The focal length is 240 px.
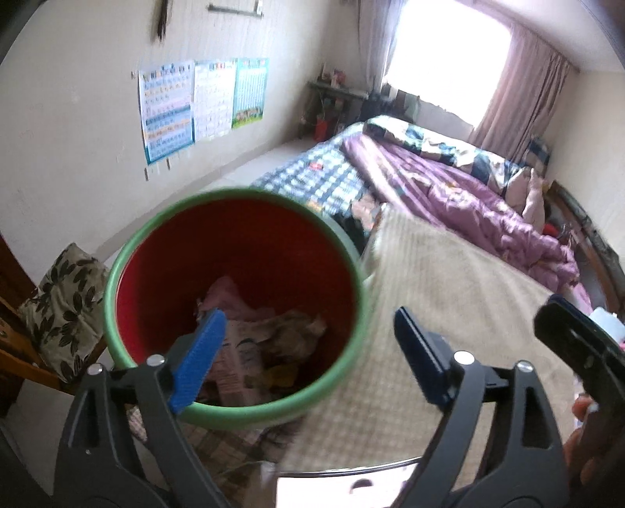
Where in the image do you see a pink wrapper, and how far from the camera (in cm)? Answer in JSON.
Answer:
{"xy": [228, 292], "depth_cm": 32.0}

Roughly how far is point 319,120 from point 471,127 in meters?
1.838

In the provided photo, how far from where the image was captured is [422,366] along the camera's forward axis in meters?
0.073

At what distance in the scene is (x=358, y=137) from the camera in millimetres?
1496

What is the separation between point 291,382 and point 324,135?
2818 millimetres

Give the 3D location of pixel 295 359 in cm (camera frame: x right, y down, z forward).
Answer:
(-2.1, 14.6, 28.3)

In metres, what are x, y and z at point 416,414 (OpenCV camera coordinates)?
(0.105, 0.170, 0.179)

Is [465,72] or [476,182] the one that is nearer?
[476,182]

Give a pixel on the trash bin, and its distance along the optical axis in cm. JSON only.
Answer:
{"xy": [250, 416], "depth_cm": 11.2}

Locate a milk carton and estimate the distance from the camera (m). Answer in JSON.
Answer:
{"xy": [238, 364], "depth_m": 0.229}

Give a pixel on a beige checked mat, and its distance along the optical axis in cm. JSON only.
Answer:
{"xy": [449, 292], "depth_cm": 30.5}

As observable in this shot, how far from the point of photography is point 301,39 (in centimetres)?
169.1

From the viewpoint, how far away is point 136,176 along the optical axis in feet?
3.562

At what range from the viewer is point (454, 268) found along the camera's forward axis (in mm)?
344

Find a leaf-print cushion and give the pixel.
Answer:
(63, 308)

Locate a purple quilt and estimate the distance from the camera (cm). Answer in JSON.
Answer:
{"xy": [449, 195], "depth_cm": 115.3}

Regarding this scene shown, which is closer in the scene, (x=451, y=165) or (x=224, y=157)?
(x=451, y=165)

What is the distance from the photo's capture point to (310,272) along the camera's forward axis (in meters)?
0.286

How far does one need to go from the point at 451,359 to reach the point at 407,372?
7.16 inches

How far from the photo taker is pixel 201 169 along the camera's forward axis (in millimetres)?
1587

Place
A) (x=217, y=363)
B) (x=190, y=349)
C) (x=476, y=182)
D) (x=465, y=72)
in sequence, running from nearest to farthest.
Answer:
(x=190, y=349)
(x=217, y=363)
(x=476, y=182)
(x=465, y=72)

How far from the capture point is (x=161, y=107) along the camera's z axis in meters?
1.000

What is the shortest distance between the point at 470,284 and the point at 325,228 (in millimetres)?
266
